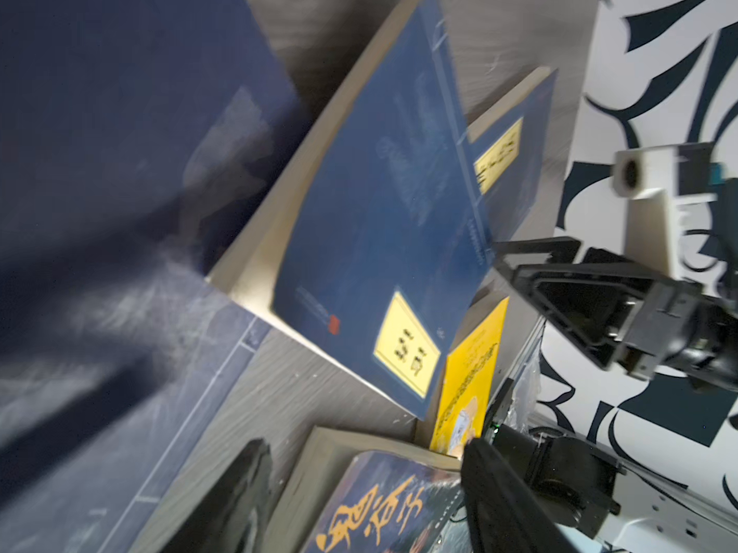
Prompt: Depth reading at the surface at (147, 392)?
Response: The surface at (147, 392) sits about 96 mm away.

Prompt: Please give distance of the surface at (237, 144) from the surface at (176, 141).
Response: Around 18 mm.

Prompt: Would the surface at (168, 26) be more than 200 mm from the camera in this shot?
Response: no

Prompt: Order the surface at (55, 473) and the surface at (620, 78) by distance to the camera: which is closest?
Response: The closer one is the surface at (55, 473).

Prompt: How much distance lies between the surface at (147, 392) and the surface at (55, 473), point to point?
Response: 23 mm

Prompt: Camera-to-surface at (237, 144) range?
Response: 96 mm.

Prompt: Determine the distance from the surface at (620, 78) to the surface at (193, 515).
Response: Close to 660 mm.

